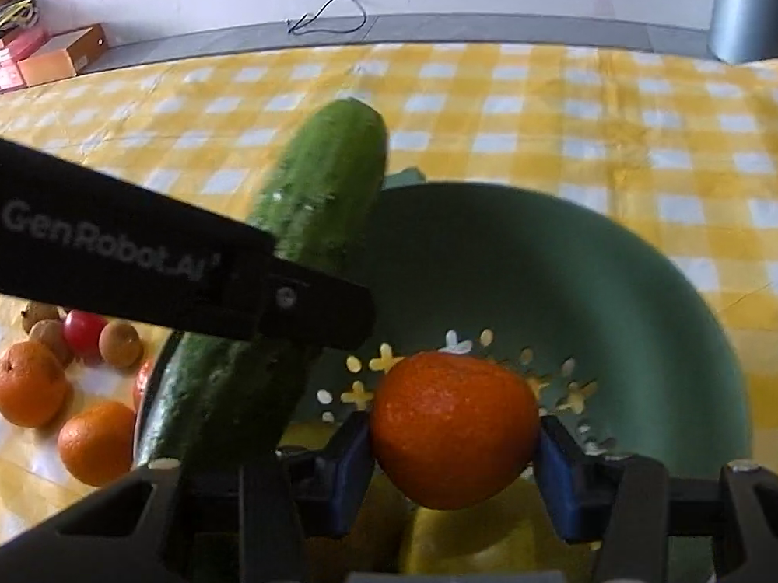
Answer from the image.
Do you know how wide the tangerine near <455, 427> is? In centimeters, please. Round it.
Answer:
4 cm
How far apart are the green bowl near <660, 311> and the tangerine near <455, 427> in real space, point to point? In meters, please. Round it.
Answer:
0.12 m
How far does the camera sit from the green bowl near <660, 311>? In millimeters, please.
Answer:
207 mm
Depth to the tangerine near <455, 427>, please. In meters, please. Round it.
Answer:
0.12 m
